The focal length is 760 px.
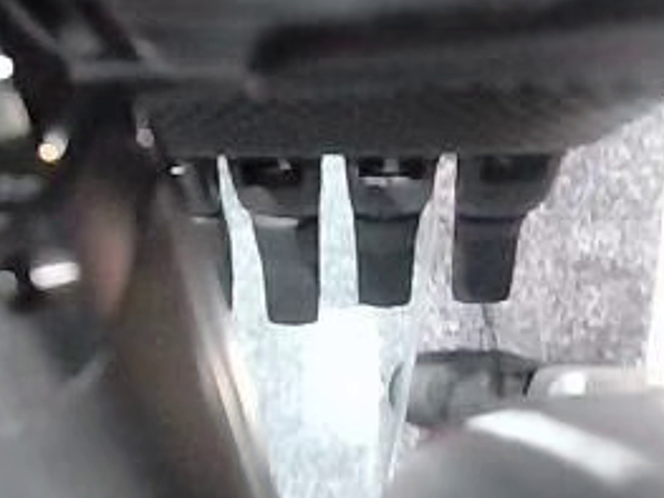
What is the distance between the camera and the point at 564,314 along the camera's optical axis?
0.686 m

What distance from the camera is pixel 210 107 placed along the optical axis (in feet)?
0.224

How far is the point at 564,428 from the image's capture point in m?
0.081

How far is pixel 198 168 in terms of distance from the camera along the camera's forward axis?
0.424 feet

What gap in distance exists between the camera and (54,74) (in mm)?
56

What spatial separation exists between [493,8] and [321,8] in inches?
0.46

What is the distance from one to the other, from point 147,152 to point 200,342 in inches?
0.63

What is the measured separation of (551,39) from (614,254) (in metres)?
0.673

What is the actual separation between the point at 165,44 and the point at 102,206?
0.013 meters

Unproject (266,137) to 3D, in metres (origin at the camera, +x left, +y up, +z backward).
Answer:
(0.007, 0.011, -0.079)

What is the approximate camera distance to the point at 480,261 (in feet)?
0.484

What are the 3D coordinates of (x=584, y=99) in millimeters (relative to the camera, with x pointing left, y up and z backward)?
(-22, 13, -70)

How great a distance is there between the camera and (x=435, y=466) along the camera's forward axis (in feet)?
0.281

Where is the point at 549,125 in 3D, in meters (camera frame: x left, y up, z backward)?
(-0.020, 0.012, -0.076)

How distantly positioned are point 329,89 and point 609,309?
669 millimetres

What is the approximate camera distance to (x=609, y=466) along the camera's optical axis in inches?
2.80

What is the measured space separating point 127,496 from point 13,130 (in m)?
0.026

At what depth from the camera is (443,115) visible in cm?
7.4
